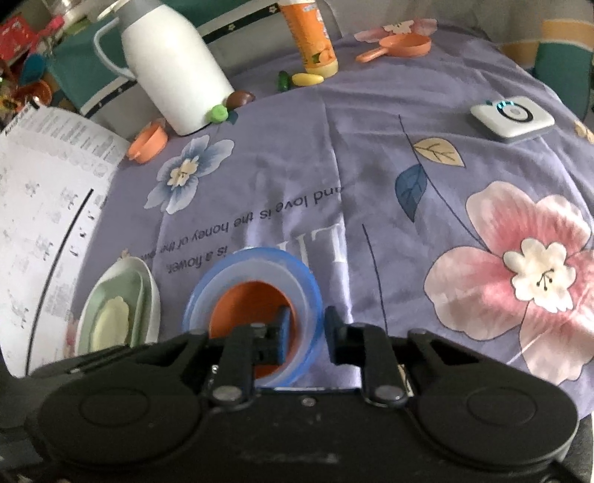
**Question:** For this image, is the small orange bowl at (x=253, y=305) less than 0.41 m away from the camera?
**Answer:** yes

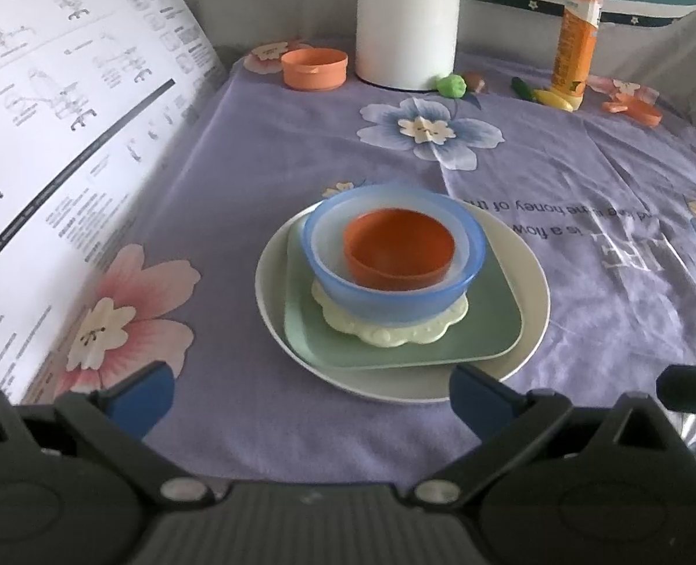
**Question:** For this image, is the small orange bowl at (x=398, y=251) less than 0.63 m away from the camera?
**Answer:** yes

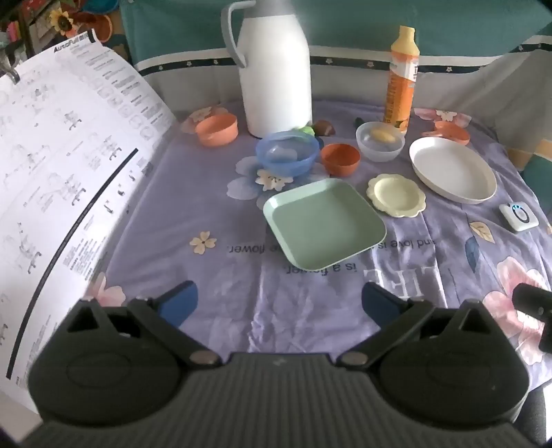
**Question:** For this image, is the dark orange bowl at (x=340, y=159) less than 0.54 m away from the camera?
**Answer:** yes

